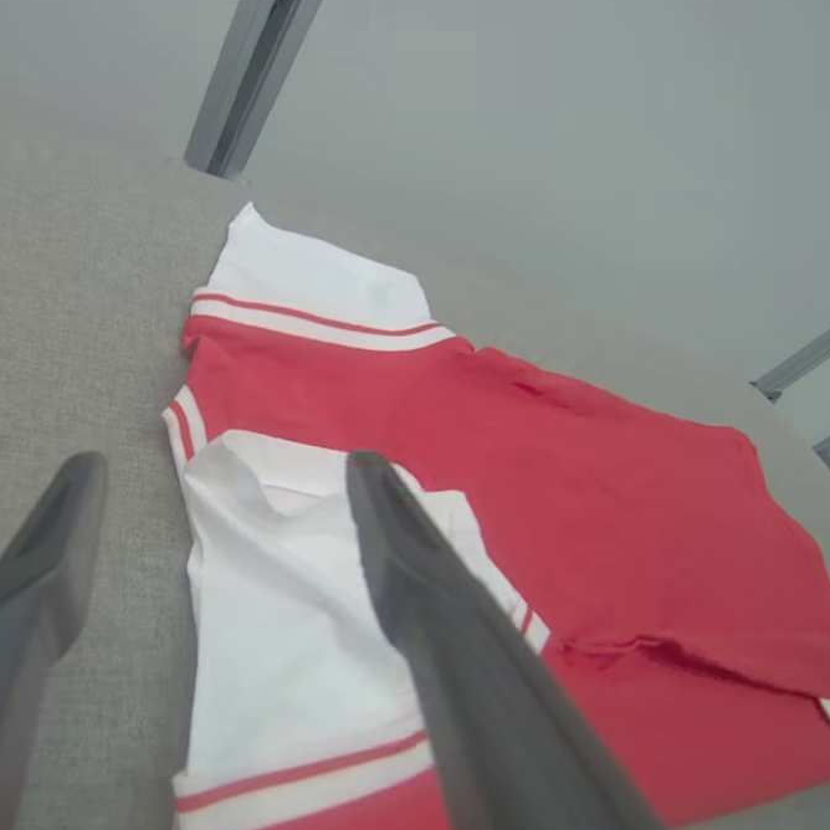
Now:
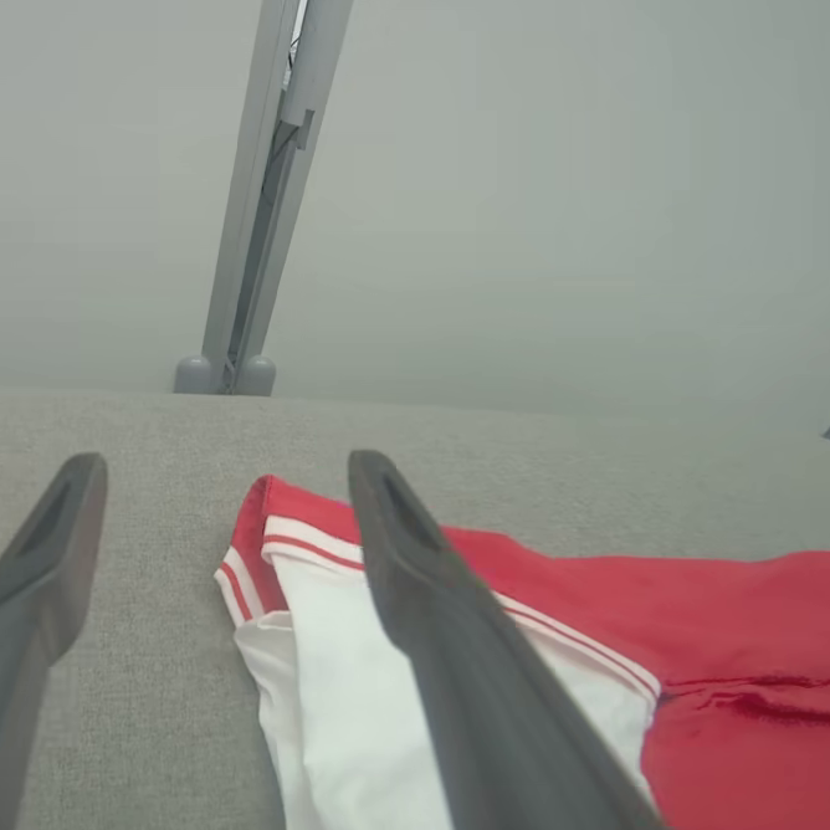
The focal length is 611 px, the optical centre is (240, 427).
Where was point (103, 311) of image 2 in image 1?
[92, 80]
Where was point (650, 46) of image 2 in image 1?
out of view
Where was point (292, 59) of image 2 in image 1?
out of view
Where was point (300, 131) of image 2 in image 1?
out of view
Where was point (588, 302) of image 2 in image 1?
[559, 201]
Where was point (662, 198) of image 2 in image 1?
[657, 111]
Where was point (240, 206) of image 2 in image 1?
out of view
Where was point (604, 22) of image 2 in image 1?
out of view
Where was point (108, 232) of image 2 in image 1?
out of view
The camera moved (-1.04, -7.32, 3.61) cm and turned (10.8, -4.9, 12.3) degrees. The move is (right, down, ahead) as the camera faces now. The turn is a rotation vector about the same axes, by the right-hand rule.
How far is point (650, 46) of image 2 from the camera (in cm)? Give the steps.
Same point in image 1: out of view, so can't triangulate
Depth by eye ≈ 54.9 cm
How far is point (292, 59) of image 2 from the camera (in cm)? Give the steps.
Same point in image 1: out of view, so can't triangulate
Depth by eye ≈ 51.9 cm
